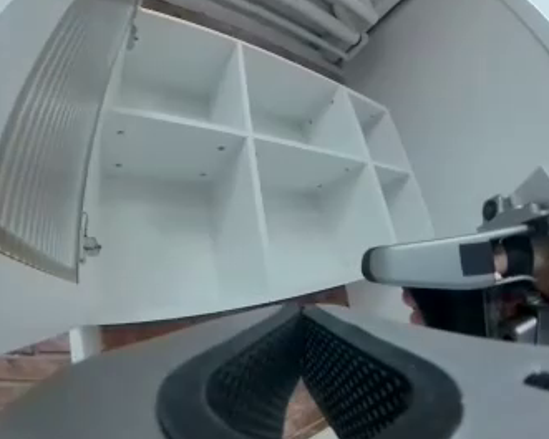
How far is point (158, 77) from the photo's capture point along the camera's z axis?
62.8 centimetres

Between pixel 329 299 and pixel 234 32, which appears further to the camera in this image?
pixel 234 32

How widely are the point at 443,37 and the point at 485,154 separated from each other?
0.703 metres

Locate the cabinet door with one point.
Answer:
[20,148]

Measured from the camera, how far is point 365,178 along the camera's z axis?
0.717m

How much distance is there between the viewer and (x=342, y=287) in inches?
33.25

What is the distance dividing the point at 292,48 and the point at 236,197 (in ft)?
4.207

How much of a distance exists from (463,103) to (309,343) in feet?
4.370

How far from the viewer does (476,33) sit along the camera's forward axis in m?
0.792

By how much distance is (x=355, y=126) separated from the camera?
0.755m

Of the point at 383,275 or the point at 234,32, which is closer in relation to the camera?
the point at 383,275

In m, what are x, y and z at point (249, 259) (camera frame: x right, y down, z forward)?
(-0.047, 0.075, 0.475)

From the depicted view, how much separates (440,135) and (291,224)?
89.9cm

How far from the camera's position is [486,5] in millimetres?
712

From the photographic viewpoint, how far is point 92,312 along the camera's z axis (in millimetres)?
272

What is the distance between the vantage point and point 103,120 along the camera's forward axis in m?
0.362

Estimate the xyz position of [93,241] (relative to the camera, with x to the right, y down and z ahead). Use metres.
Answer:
(-0.237, 0.033, 0.298)

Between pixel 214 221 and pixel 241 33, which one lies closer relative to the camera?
pixel 214 221
